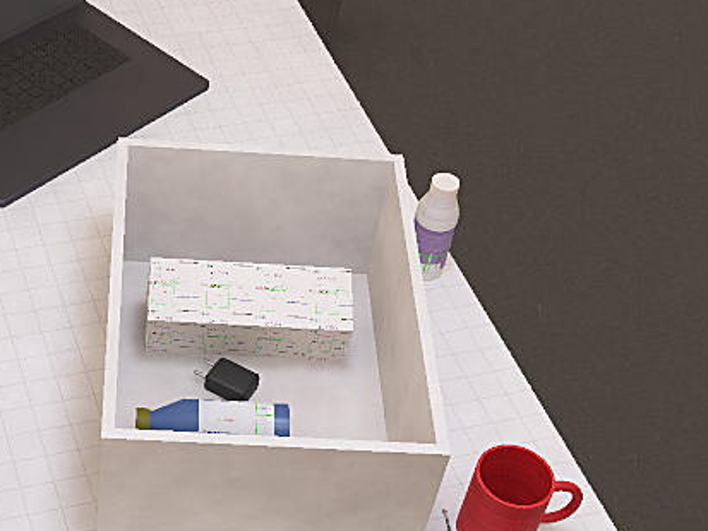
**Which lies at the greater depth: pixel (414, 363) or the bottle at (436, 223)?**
bottle at (436, 223)

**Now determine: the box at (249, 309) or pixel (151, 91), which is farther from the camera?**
pixel (151, 91)

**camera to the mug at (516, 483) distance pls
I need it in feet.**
4.5

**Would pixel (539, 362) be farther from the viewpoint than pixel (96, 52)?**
yes

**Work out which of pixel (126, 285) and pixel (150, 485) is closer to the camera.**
pixel (150, 485)

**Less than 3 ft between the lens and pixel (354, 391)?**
no

